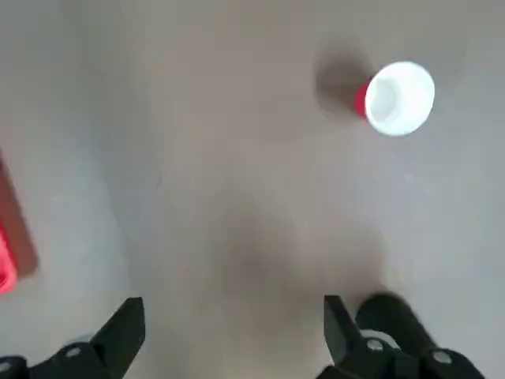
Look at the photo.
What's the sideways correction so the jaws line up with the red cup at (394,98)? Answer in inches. right: 7.7
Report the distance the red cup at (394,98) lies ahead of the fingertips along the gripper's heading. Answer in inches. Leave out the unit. 10.6
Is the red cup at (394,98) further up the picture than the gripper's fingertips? yes
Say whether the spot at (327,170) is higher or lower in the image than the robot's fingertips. higher
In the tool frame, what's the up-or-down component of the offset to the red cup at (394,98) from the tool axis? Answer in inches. up: 5.8
